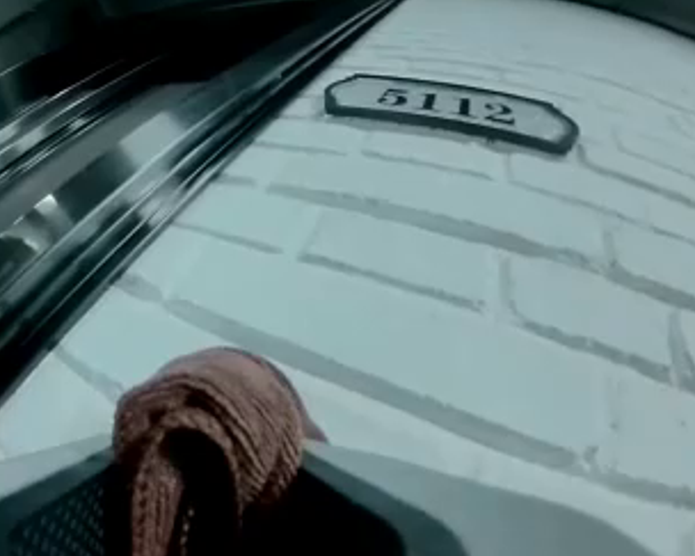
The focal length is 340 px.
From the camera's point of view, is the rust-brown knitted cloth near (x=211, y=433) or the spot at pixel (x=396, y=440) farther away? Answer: the spot at pixel (x=396, y=440)
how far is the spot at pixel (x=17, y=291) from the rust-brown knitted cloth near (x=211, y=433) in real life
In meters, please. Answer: roughly 0.182 meters
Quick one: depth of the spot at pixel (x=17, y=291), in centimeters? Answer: roughly 14.2 centimeters
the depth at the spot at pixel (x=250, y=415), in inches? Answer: roughly 3.0 inches
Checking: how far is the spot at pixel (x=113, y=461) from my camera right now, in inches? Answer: roughly 2.7 inches
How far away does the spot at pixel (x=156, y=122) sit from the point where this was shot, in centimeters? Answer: roughly 28.1 centimeters
